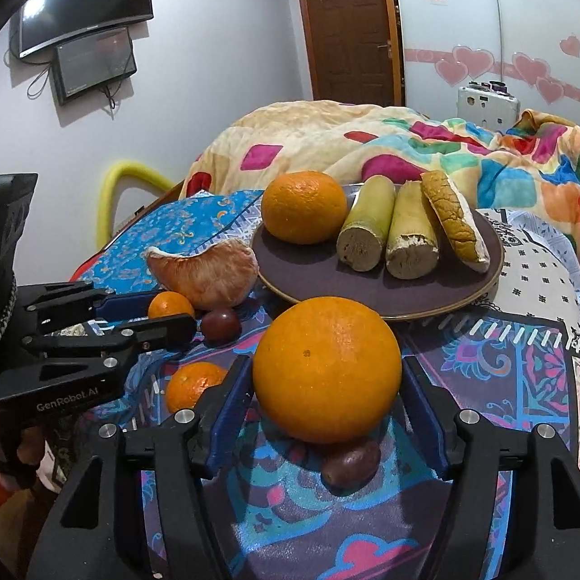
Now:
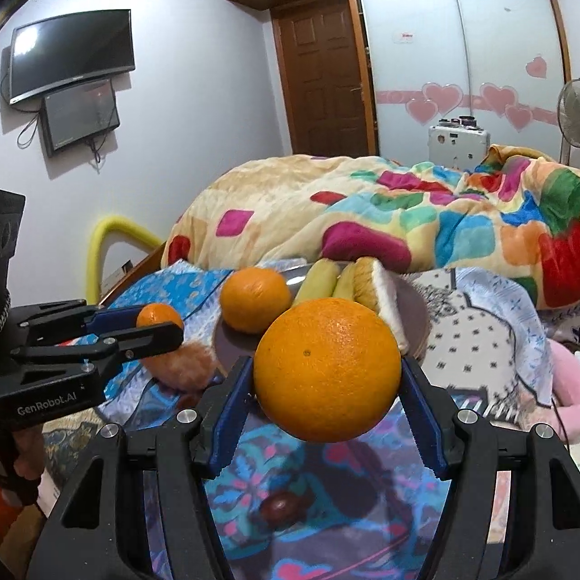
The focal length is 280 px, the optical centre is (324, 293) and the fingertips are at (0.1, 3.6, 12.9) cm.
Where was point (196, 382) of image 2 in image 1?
[229, 296]
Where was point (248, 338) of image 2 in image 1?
[293, 248]
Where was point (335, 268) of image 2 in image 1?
[391, 185]
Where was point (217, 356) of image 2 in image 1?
[257, 261]
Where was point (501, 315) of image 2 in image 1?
[557, 257]
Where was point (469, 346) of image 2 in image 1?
[538, 277]
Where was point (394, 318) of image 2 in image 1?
[473, 228]
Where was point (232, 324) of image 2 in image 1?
[277, 230]
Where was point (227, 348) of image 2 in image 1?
[268, 258]
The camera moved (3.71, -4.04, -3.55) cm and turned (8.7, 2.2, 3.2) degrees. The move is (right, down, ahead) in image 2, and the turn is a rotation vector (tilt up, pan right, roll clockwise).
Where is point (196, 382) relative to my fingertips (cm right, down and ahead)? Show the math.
Same point in image 1: (229, 296)
Lens distortion: too large to triangulate
Depth by eye ≈ 20.0 cm
Right of the camera ≈ -10.2 cm
Down from the camera ≈ 7.1 cm
Offset = (right, down, depth) − fingertips = (-10.2, 7.1, 20.0) − (0.1, 3.6, 12.9) = (-10.3, 3.5, 7.1) cm
Between the fingers? no
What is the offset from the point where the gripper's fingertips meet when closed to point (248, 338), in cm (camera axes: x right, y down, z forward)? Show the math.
Same point in image 1: (293, 248)
Lens distortion: small
Corrected for the turn = (293, 248) rotated by (-8.7, -2.2, -3.2) degrees = (281, 293)
Shift in y = 293 − 338 = -45 px
Pixels from centre = 293 − 293 = 0 px
Depth = (focal length × move down − pixels from centre × move ahead) ÷ shift = (280 × (-4.04) − 0 × (-3.55)) ÷ (-45) = (-1131.2 − 0) ÷ (-45) = -1131.2 ÷ (-45) = 25.1 cm
Right of the camera ≈ -7.1 cm
Down from the camera ≈ 4.1 cm
Offset = (right, down, depth) − fingertips = (-7.1, 4.1, 25.1) − (0.1, 3.6, 12.9) = (-7.2, 0.5, 12.2) cm
Between the fingers? no
